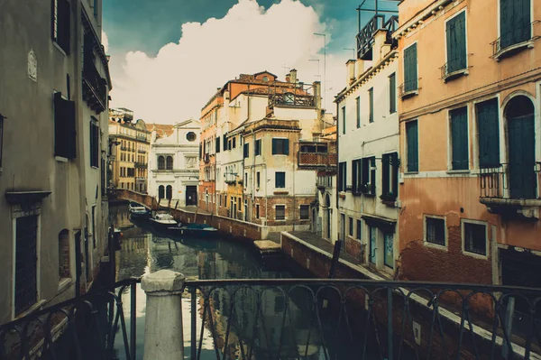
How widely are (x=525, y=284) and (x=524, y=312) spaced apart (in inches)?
21.6

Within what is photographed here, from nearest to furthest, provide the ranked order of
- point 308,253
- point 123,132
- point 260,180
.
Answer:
point 308,253 < point 260,180 < point 123,132

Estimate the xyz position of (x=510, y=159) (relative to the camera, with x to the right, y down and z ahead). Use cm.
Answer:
(460, -40, 723)

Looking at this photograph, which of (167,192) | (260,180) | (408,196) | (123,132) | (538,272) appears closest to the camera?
(538,272)

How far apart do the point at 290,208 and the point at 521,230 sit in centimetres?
1852

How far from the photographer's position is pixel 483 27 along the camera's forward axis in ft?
25.4

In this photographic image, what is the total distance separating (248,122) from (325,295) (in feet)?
63.6

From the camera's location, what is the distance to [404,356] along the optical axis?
8539 millimetres

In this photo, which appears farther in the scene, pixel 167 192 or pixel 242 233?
pixel 167 192

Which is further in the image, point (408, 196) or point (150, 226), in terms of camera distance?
point (150, 226)

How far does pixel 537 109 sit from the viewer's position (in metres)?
6.55

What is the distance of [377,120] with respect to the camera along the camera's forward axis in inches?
498

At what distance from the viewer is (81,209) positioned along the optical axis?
9.12 metres

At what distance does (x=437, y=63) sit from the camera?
923 centimetres

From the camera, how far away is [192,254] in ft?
78.1

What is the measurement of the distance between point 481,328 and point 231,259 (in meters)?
17.0

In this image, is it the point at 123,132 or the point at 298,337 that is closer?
the point at 298,337

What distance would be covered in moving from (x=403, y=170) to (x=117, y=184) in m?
54.2

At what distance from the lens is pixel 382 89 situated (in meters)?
12.3

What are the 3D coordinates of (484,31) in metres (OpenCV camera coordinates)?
(4.38, -3.04, 7.72)

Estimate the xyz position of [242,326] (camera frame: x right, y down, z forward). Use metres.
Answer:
(-0.90, 4.64, 11.99)

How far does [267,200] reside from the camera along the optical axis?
2486 cm

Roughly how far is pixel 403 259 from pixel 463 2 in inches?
262
